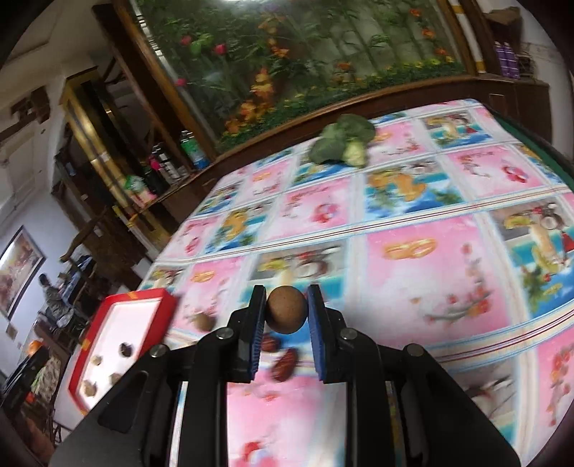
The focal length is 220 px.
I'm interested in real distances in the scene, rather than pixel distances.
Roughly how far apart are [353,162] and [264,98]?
106.1 cm

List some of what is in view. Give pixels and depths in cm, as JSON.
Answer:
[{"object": "small brown round fruit", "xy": [286, 311], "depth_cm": 10.3}, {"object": "worktop", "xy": [431, 258], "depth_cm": 16.5}]

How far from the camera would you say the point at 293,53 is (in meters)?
0.90

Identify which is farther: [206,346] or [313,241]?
[313,241]

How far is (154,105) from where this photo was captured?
4.013 feet

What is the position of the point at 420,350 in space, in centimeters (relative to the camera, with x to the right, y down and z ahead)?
(4.8, 4.1, 6.0)

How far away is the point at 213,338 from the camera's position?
0.07 meters

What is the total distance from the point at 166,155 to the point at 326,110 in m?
1.38

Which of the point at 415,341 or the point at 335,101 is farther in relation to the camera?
the point at 335,101

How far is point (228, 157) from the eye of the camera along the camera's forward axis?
4.496ft

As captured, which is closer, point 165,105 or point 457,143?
point 457,143

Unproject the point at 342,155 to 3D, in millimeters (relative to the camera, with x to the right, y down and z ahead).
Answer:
(99, -139, 351)

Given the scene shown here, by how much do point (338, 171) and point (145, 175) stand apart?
5.565 ft

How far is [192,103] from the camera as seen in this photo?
1225mm

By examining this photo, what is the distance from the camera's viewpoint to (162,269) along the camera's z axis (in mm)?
413

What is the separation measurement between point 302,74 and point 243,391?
1340mm

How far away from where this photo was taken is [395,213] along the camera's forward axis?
0.23 m

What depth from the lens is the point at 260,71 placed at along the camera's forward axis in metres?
1.00
